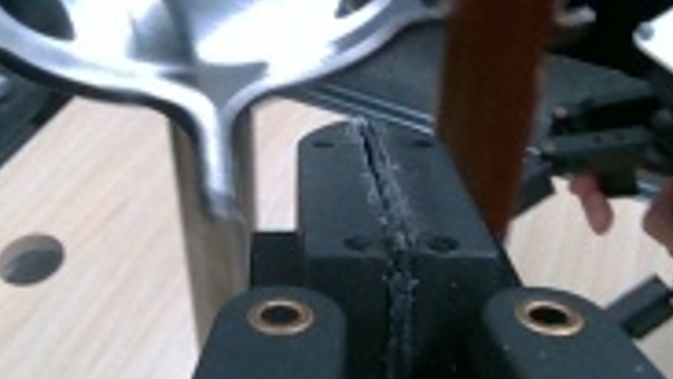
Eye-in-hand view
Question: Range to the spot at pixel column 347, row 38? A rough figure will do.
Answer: 117 millimeters

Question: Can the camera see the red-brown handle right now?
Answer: yes

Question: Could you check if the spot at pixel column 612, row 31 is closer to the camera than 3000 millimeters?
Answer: yes

